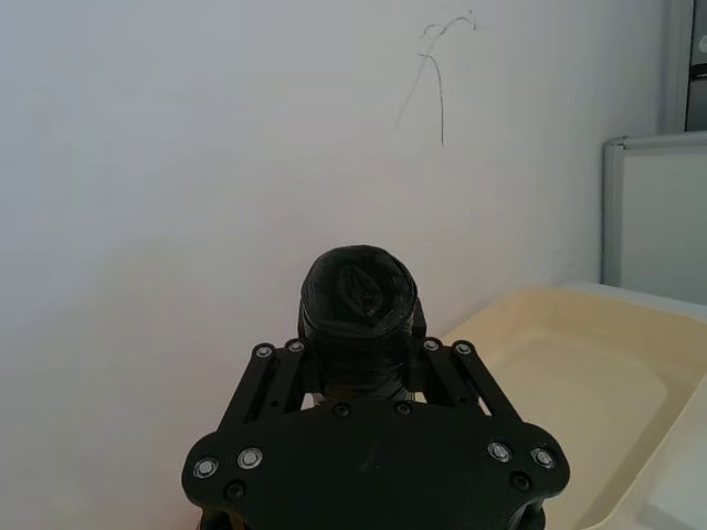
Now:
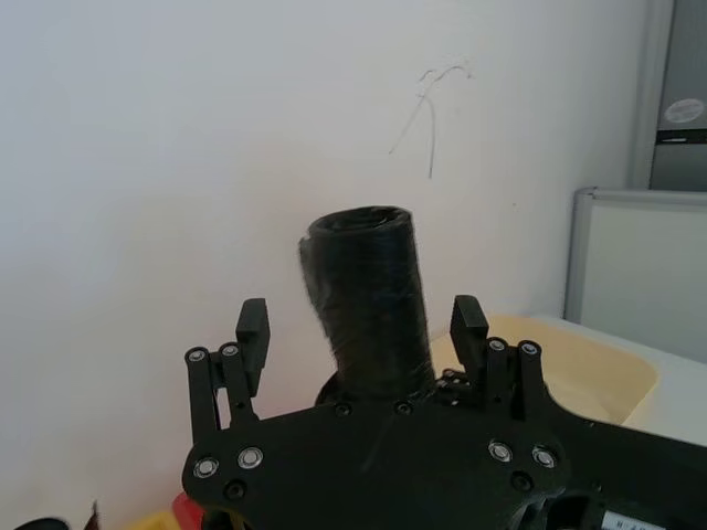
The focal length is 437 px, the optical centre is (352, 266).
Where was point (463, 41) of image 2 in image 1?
out of view
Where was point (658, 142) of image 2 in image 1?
[693, 79]
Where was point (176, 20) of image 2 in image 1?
out of view
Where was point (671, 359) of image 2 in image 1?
out of view
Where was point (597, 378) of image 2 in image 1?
[649, 344]
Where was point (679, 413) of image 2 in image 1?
out of view
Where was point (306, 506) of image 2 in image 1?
on the gripper
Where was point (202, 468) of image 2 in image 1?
on the gripper
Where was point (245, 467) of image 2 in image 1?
on the gripper
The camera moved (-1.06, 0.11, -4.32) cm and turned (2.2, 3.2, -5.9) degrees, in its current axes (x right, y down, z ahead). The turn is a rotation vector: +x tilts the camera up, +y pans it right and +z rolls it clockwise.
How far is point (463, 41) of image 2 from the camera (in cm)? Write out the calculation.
Match in image 1: out of view, so can't triangulate
Depth ≈ 64.9 cm
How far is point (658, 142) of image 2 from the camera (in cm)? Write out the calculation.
Match in image 1: (693, 79)
Lens distortion: small
With the camera's turn undone = (693, 79) rotated by (-2.2, -3.2, 5.9) degrees = (666, 138)
Shift in x = 666 − 658 = 8 px, too small to triangulate
Depth ≈ 132.6 cm
